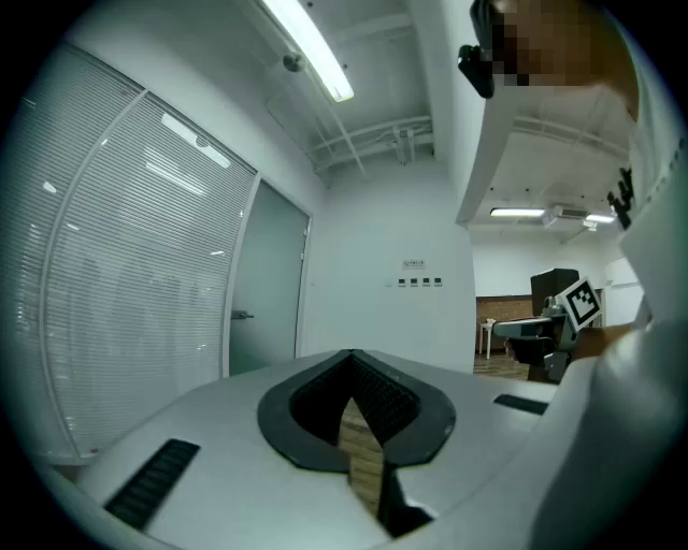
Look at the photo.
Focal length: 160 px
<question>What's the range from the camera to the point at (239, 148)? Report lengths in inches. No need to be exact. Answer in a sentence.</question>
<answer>From the viewpoint of this photo, the point at (239, 148) is 43 in away.</answer>
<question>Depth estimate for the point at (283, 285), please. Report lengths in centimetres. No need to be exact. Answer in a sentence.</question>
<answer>The point at (283, 285) has a depth from the camera of 171 cm.</answer>
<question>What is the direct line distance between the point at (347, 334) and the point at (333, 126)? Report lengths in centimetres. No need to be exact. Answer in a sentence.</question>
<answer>The distance separating the point at (347, 334) and the point at (333, 126) is roughly 282 cm.</answer>
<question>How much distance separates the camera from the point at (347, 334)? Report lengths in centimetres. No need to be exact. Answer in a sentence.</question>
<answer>The distance between the lens and the point at (347, 334) is 182 cm.</answer>
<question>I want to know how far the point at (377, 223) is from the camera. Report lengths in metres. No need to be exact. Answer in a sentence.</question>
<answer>Relative to the camera, the point at (377, 223) sits at a depth of 2.01 m.</answer>
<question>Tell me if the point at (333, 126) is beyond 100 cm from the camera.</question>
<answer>Yes.</answer>
